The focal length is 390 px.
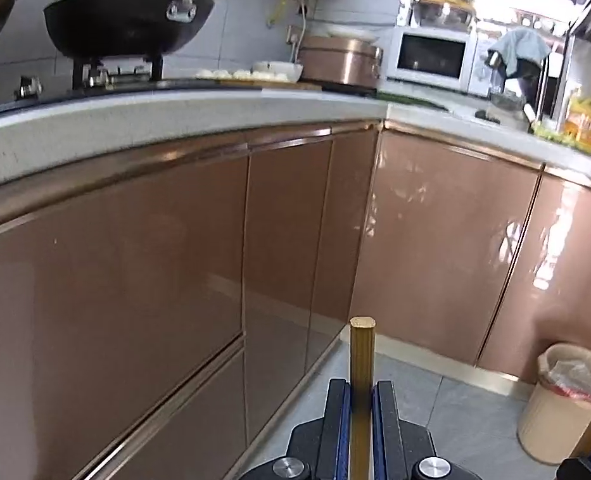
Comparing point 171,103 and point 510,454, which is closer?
point 171,103

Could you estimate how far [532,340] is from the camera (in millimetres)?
962

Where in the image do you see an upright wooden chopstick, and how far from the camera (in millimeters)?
(362, 351), 113 millimeters

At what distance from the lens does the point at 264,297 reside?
691 mm

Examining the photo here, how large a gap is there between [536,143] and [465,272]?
1.360ft

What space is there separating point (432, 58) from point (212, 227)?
1.247 meters

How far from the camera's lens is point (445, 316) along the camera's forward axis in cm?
108.4

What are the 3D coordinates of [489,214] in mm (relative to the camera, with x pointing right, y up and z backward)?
(504, 76, -937)

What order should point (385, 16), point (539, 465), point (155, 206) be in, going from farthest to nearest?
1. point (385, 16)
2. point (539, 465)
3. point (155, 206)

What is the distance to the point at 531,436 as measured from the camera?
82.6cm

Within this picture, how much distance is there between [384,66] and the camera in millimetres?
1442

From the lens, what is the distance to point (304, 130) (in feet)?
2.141

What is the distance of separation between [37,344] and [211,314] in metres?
0.287

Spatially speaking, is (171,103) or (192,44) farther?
(192,44)

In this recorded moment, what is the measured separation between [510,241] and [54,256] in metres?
1.002

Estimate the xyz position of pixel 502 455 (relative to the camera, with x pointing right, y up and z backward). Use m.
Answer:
(0.559, -0.593, -0.848)

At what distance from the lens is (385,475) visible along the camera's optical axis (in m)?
0.072

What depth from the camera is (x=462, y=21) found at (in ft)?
4.204
